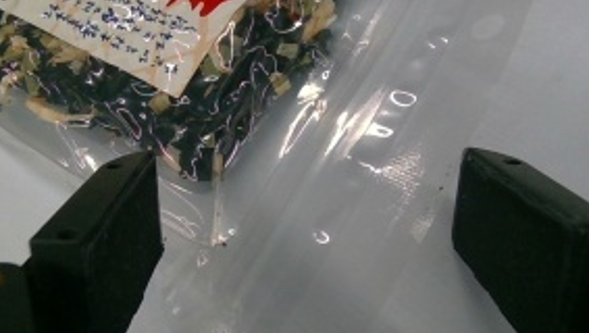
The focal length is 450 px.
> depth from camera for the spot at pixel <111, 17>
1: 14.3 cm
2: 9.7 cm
1: 14.3 cm
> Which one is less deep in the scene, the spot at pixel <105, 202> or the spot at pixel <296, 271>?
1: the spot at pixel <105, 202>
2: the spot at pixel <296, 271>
1: the spot at pixel <105, 202>
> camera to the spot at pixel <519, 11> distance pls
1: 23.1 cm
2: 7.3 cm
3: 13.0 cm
3: 13.0 cm
